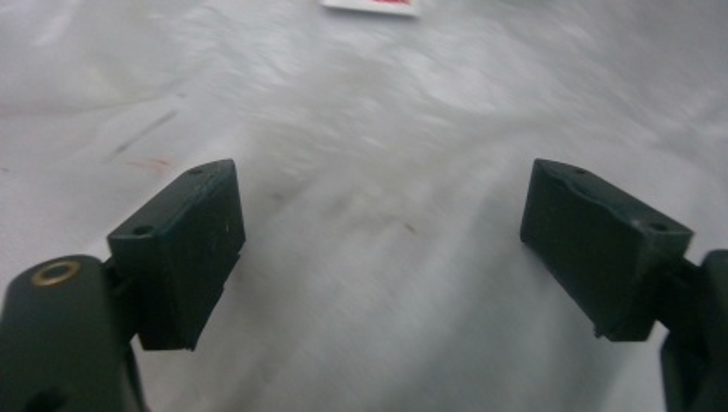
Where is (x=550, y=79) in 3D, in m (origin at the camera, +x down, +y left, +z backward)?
(-0.041, -0.062, -0.122)

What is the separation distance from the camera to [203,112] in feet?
0.37

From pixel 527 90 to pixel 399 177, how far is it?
54 millimetres

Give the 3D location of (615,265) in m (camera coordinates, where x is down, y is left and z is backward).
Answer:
(0.010, -0.044, -0.064)

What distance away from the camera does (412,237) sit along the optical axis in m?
0.10

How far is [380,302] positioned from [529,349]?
0.04 metres

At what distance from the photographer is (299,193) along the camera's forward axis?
0.339ft

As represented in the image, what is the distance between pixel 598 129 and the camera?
0.376 ft

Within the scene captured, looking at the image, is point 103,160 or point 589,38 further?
point 589,38

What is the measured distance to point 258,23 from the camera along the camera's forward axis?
0.13 m

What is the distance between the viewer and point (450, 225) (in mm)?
101

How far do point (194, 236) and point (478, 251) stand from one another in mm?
69

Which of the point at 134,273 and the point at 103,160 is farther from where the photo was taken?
the point at 103,160

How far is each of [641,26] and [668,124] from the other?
1.65 inches

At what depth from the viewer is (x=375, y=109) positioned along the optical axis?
0.12m

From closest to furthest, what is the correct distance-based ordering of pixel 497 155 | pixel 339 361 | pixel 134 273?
pixel 134 273 < pixel 339 361 < pixel 497 155

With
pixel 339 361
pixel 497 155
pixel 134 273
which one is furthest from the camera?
pixel 497 155

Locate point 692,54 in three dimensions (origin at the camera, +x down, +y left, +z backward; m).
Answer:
(-0.053, -0.115, -0.128)

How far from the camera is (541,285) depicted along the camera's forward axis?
9.5 cm

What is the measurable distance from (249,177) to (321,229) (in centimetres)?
2.6

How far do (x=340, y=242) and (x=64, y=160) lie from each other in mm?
83

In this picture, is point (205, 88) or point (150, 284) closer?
point (150, 284)

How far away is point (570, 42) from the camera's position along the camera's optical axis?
0.421 feet
